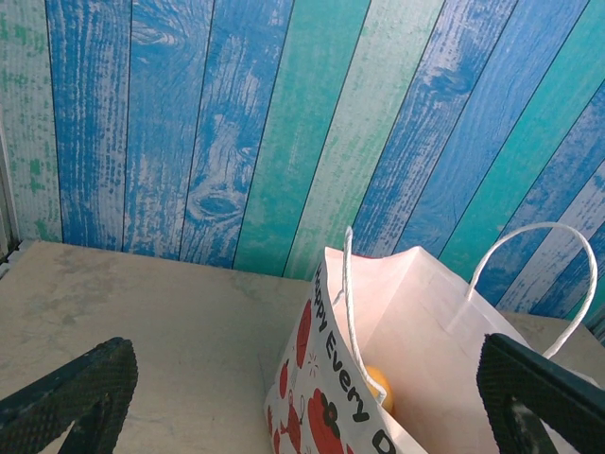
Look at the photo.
Which way should I jog the tool to line it up with the bag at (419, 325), left or right?
A: left
B: right
B
What is the depth gap between the gripper fingertips and the bag, along the approach direction only?
A: 21.4 centimetres
B: 32.0 centimetres
A
